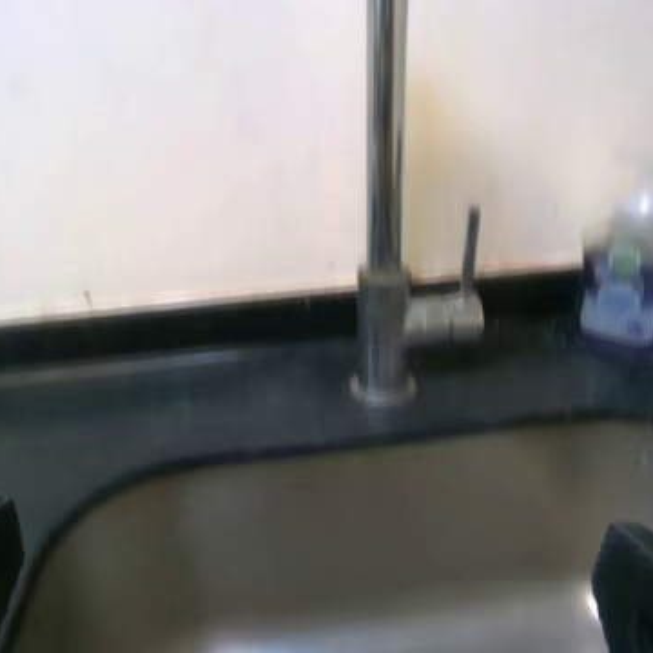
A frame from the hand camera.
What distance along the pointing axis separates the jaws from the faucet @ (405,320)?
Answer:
That'd be 30.1 centimetres.
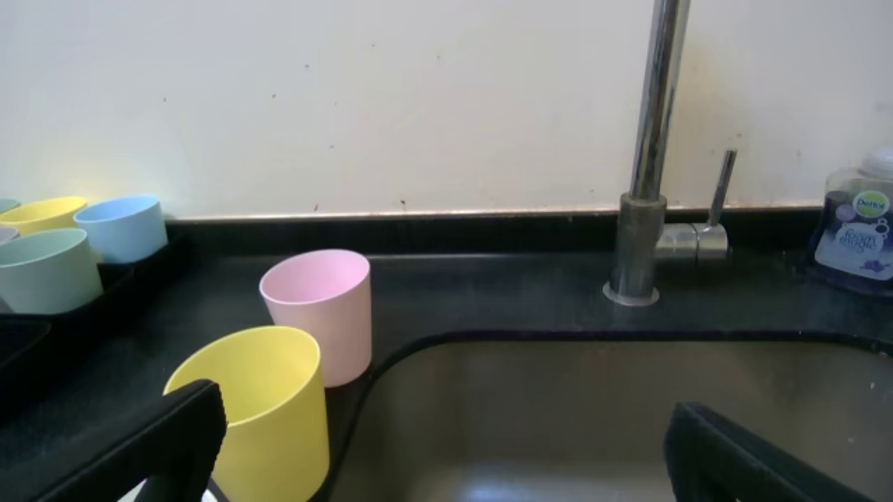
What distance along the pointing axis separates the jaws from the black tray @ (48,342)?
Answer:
That'd be 19.8 centimetres.
